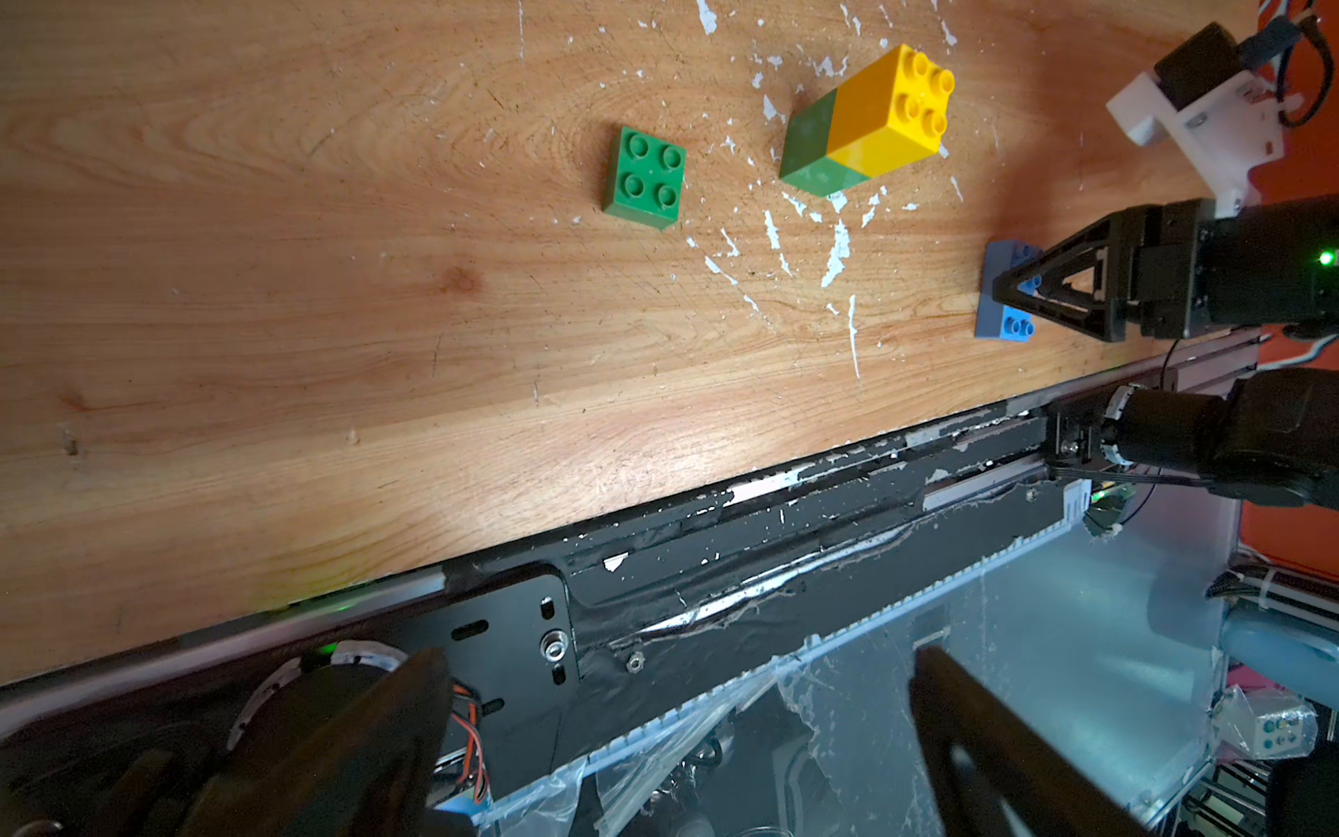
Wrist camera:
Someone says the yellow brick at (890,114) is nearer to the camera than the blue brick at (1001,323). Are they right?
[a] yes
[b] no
a
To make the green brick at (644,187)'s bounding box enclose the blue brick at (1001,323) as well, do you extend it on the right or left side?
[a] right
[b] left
a
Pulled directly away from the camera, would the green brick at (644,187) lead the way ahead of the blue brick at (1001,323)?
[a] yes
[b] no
b
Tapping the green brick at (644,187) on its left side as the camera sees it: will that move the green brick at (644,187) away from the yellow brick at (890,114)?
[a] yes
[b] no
b
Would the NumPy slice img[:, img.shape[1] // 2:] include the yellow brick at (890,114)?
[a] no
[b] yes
b
